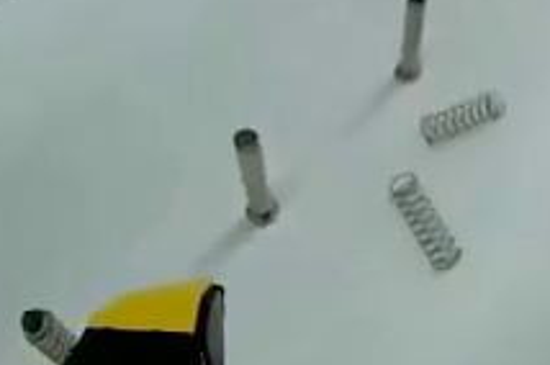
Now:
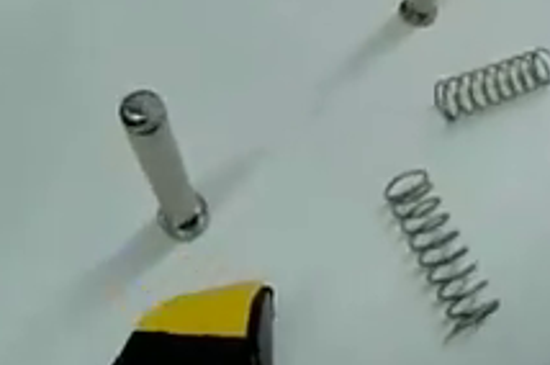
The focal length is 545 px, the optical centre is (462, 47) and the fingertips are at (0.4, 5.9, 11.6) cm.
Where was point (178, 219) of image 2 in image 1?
[261, 211]
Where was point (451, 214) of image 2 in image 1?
[433, 202]
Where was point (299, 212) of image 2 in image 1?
[335, 205]
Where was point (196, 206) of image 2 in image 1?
[270, 203]
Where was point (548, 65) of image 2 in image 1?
[498, 103]
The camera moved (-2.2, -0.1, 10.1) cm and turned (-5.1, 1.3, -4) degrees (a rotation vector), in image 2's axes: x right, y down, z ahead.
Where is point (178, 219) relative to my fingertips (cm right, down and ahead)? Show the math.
Same point in image 1: (261, 211)
Lens distortion: noticeable, but triangulation still works here
Without the rotation = (261, 211) rotated by (5.1, -1.3, 4) degrees = (242, 146)
Shift in y = 146 - 219 = -73 px
Pixels from centre = 146 - 47 = 99 px
Depth = (focal length × move down - pixels from centre × move ahead) / shift = (545 × (-0.1) - 99 × 10.1) / (-73) = (-54.5 - 999.9) / (-73) = -1054.4 / (-73) = 14.4 cm
Right of the camera ≈ -8.6 cm
Down from the camera ≈ 5.3 cm
From the fingertips = (right, down, depth) - fingertips = (-8.6, 5.3, 14.4) - (0.4, 5.9, 11.6) = (-9.0, -0.6, 2.8) cm
Would closing now pinch that exact spot? no
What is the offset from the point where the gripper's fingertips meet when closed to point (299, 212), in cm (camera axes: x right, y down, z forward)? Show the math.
Same point in image 1: (335, 205)
Lens distortion: noticeable, but triangulation still works here
Without the rotation = (335, 205) rotated by (5.1, -1.3, 4) degrees = (316, 145)
Shift in y = 145 - 212 = -67 px
Pixels from centre = 145 - 47 = 98 px
Depth = (focal length × move down - pixels from centre × move ahead) / shift = (545 × (-0.1) - 98 × 10.1) / (-67) = (-54.5 - 989.8) / (-67) = -1044.3 / (-67) = 15.6 cm
Right of the camera ≈ -4.9 cm
Down from the camera ≈ 5.0 cm
From the fingertips = (right, down, depth) - fingertips = (-4.9, 5.0, 15.6) - (0.4, 5.9, 11.6) = (-5.3, -0.9, 4.0) cm
Would closing now pinch that exact spot? no
